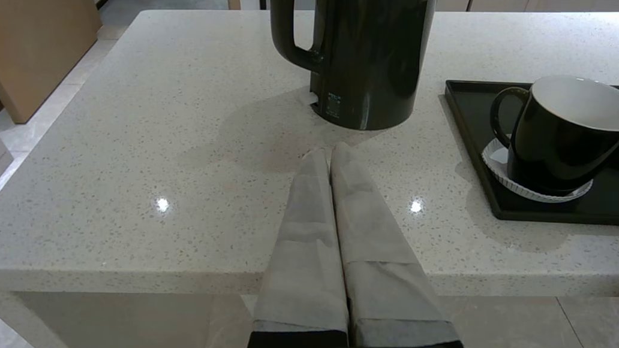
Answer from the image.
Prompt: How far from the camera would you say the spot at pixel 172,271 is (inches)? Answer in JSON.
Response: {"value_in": 13.0}

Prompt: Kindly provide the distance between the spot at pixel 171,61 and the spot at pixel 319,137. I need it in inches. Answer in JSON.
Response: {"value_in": 11.8}

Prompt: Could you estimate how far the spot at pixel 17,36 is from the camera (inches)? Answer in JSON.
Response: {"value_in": 76.7}

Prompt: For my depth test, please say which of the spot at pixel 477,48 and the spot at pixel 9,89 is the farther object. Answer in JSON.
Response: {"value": "spot at pixel 9,89"}

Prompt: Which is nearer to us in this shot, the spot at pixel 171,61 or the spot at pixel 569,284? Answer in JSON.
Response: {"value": "spot at pixel 569,284"}

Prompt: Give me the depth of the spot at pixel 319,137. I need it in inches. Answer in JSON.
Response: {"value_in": 18.9}

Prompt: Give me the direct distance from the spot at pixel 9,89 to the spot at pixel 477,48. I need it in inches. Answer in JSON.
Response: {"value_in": 85.7}

